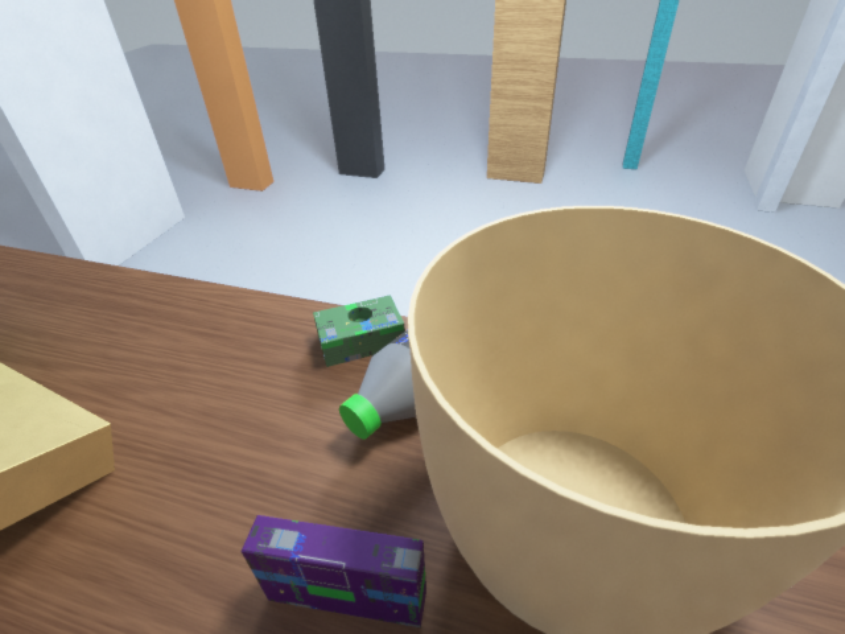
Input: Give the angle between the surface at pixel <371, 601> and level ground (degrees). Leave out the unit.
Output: 90
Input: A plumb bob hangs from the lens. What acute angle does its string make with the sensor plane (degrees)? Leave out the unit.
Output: 39
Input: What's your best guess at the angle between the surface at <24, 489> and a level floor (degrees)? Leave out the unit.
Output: 90
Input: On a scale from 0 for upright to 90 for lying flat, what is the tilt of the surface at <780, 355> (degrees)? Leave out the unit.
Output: 3
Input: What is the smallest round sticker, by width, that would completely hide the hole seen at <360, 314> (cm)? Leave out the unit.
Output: 2
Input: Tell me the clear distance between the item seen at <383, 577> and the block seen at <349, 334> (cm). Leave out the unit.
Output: 17
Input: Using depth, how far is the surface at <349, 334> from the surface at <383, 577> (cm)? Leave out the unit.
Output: 22
